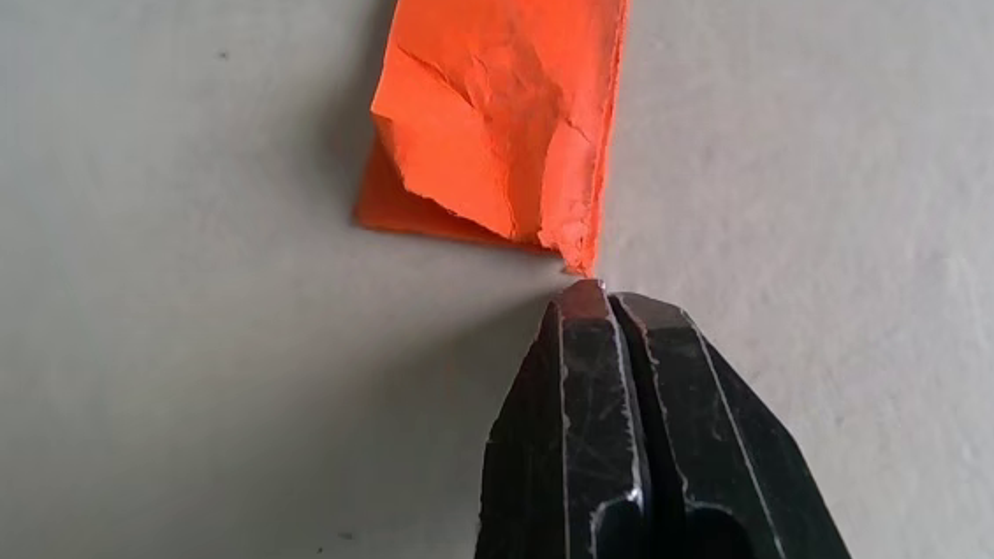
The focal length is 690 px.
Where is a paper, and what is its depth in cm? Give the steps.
Location: (498, 85)
Opposite edges: (397, 12), (622, 42)
Size in the image = sqrt((622 - 397)**2 + (42 - 12)**2) = 227 px
True size ~ 3.7 cm
Depth = focal length * true size / size in the image = 690 * 3.7 / 227 = 11.2 cm
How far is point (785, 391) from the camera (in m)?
0.104
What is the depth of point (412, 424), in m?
0.098
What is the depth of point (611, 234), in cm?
10.8
